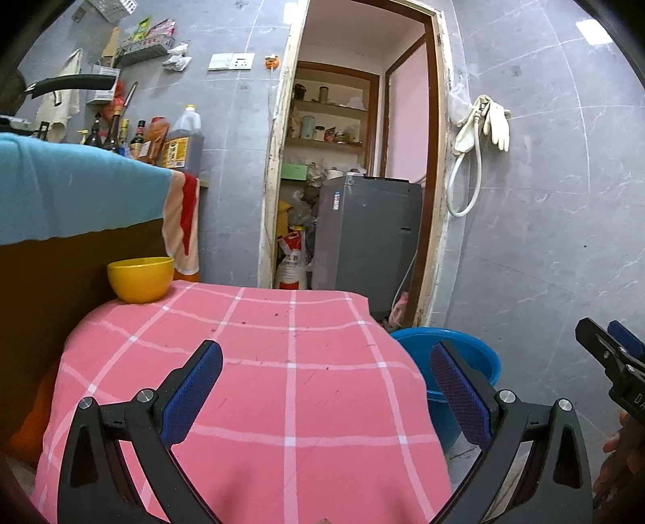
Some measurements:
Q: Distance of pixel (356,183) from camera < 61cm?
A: no
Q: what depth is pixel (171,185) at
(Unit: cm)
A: Roughly 46.1cm.
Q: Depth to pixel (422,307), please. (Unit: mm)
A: Depth: 1087mm.
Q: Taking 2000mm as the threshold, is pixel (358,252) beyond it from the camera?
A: no
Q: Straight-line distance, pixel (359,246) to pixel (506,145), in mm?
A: Close to 897mm.
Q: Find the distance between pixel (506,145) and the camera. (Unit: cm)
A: That's 63.3cm.
